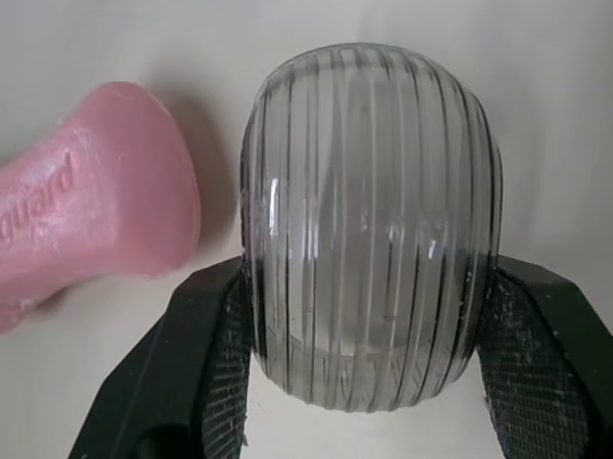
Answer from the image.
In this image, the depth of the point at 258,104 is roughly 8.9 centimeters.
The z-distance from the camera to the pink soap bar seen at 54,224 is 12.9 centimeters.
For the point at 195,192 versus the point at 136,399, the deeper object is the point at 195,192.
